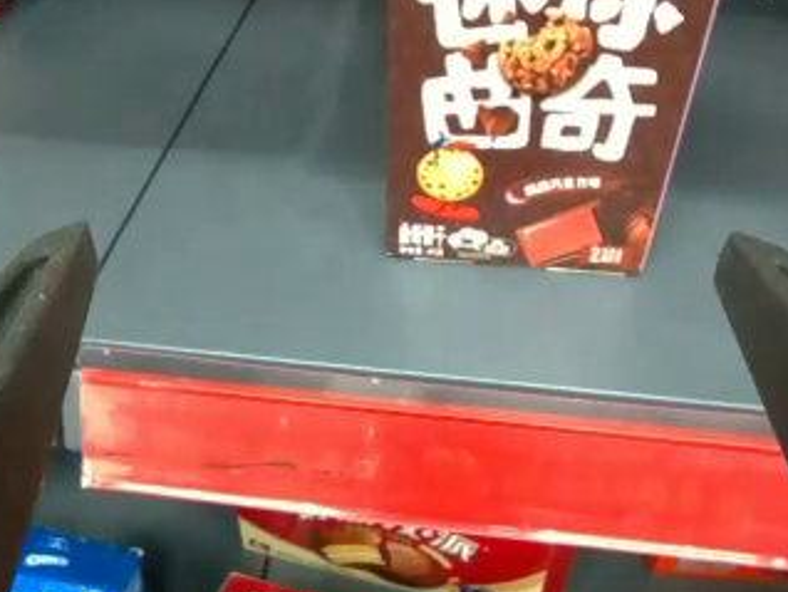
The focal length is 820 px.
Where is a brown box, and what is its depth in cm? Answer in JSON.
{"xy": [573, 43], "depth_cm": 21.9}
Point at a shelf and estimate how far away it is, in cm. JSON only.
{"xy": [187, 204], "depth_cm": 30.8}
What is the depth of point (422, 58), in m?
0.23
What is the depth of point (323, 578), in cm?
60.4
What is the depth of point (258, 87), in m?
0.37
